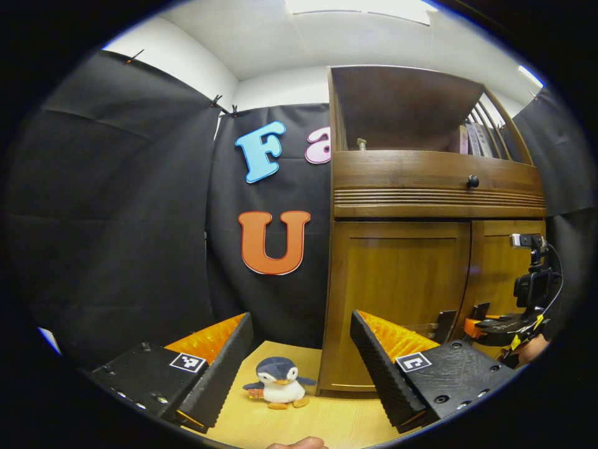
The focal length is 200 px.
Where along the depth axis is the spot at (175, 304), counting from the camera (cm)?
56.3 cm
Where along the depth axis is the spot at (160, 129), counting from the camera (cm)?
50.3 cm
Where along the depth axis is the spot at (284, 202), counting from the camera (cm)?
78.5 cm
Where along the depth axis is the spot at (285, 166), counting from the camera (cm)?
80.0 cm
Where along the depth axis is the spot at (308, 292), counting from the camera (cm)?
72.9 cm
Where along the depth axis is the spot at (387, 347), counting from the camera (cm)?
8.4 cm
